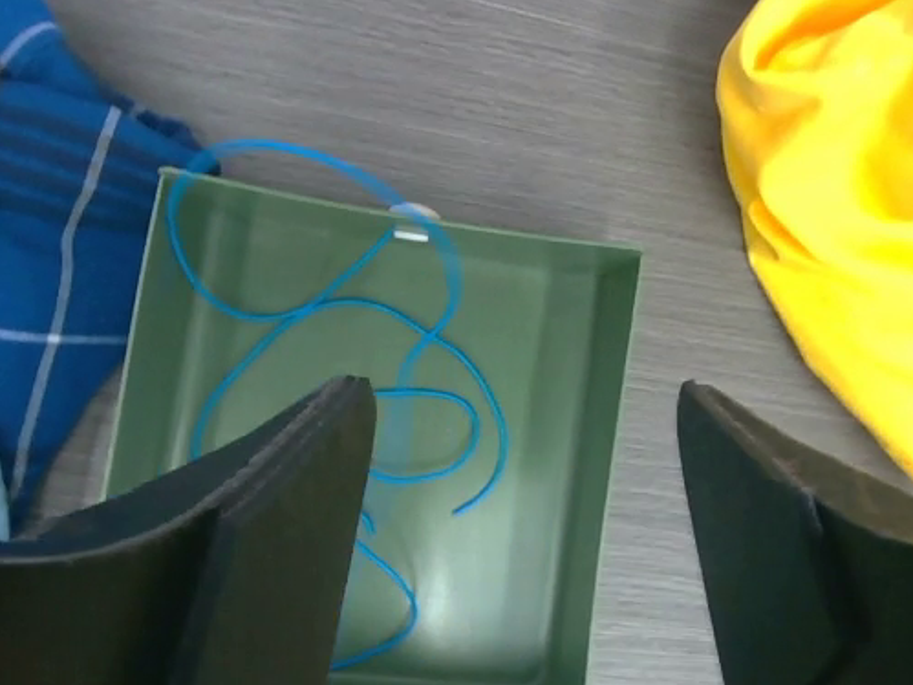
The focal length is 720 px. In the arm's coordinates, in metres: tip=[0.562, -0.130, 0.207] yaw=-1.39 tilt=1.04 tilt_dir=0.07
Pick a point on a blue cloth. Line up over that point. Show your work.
Blue cloth: pixel (55, 156)
Going straight down, the gripper lands at: (456, 408)
Gap right in the picture ≈ -0.150 m
Gap up in the picture ≈ 0.089 m
Picture right, in the arm's axes = (cos(yaw), sin(yaw)) = (cos(-1.39), sin(-1.39)) = (0.180, -0.984)
Picture up, in the arm's axes = (-sin(yaw), cos(yaw)) = (0.984, 0.180)
Move = gap right × picture right + gap up × picture up = -0.150 × (0.180, -0.984) + 0.089 × (0.984, 0.180) = (0.061, 0.164) m
Goal = tip + move = (0.562, -0.130) + (0.061, 0.164) = (0.623, 0.034) m
Length of the move = √(0.061² + 0.164²) = 0.175 m
Lined up before the move (within 0.02 m)? 0.175 ≥ 0.02, so no
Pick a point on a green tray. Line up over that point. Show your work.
Green tray: pixel (491, 669)
Going straight down, the gripper lands at: (456, 408)
Gap right in the picture ≈ 0.016 m
Gap up in the picture ≈ -0.116 m
Picture right, in the arm's axes = (cos(yaw), sin(yaw)) = (cos(-1.39), sin(-1.39)) = (0.180, -0.984)
Picture up, in the arm's axes = (-sin(yaw), cos(yaw)) = (0.984, 0.180)
Move = gap right × picture right + gap up × picture up = 0.016 × (0.180, -0.984) + (-0.116) × (0.984, 0.180) = (-0.111, -0.037) m
Goal = tip + move = (0.562, -0.130) + (-0.111, -0.037) = (0.451, -0.167) m
Length of the move = √((-0.111)² + (-0.037)²) = 0.117 m
Lined up before the move (within 0.02 m)? 0.117 ≥ 0.02, so no
